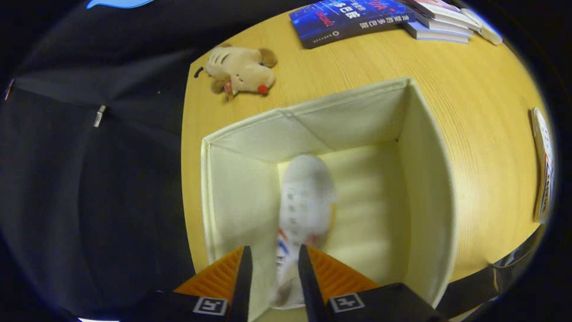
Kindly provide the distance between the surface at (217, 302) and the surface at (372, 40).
18.8 inches.
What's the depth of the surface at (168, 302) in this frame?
2.1 inches.
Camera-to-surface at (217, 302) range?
2.4 inches.
